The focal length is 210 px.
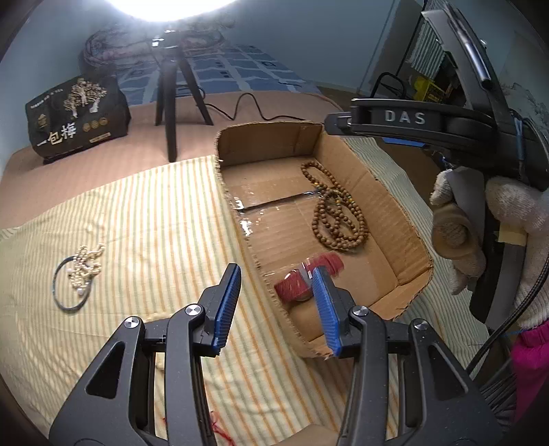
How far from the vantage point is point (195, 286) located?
0.181 metres

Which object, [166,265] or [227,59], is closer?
[166,265]

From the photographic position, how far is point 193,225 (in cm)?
21.9

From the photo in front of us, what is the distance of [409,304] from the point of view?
13.8cm

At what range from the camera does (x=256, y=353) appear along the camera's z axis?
6.13 inches

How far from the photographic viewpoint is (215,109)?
0.381 m

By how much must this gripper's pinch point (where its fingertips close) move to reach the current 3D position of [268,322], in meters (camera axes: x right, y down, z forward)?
(-0.005, 0.060, 0.044)

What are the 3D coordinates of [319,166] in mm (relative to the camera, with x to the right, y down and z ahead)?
(65, -74, 298)

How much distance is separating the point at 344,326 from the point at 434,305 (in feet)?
0.810

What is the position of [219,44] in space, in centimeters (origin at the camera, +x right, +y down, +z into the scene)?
(-26.0, -81.1, 72.1)

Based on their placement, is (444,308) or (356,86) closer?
(444,308)

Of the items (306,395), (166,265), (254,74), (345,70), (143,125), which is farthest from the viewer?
(345,70)

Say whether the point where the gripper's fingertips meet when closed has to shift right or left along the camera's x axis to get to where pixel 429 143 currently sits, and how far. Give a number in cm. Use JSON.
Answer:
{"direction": "right", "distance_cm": 7.4}

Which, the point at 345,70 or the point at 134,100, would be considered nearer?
the point at 134,100

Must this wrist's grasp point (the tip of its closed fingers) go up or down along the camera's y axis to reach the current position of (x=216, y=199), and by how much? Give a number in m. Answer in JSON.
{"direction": "up", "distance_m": 0.056}

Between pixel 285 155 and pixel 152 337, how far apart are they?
28.2 cm

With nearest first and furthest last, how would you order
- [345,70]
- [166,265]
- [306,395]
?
1. [306,395]
2. [166,265]
3. [345,70]

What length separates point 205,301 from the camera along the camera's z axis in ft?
0.274

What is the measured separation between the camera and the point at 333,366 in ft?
0.507

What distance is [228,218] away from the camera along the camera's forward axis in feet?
0.760

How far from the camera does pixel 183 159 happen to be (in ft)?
0.932

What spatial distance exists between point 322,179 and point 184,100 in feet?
1.177

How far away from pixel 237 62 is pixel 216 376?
971 mm

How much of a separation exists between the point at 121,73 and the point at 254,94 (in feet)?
2.230

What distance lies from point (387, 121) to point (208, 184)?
22.0 centimetres

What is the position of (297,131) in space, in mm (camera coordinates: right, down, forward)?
(31, -120, 278)

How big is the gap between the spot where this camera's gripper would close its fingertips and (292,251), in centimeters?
9.1
